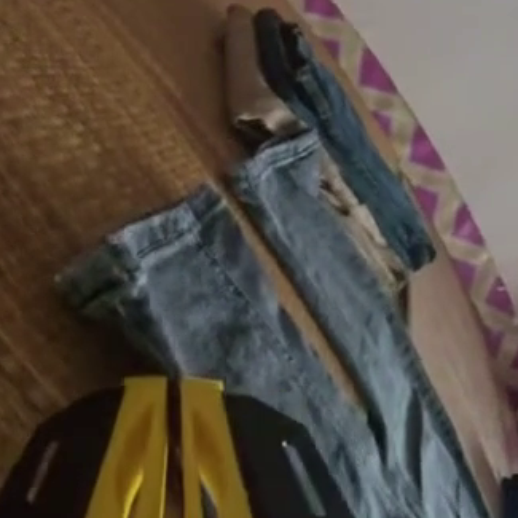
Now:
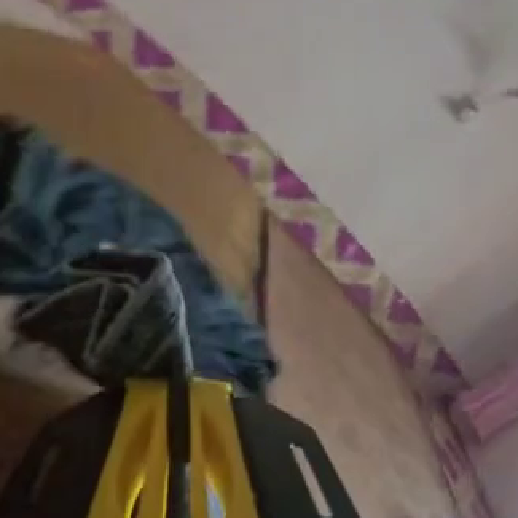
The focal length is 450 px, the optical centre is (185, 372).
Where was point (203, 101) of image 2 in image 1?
[359, 56]
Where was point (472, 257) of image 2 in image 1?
out of view
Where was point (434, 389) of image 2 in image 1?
[509, 383]
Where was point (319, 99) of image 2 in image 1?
[467, 82]
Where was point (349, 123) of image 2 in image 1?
[490, 111]
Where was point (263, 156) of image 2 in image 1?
[405, 119]
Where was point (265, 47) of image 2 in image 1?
[426, 22]
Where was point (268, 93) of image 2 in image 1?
[421, 65]
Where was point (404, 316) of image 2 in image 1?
[500, 304]
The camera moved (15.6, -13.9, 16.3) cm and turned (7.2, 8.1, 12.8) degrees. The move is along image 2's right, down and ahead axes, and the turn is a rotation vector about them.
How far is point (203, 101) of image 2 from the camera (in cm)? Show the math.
In image 1: (359, 56)
Lens distortion: too large to triangulate
Estimated depth ≈ 173.7 cm
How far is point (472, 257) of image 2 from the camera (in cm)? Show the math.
In image 1: out of view, so can't triangulate
Estimated depth ≈ 191.4 cm
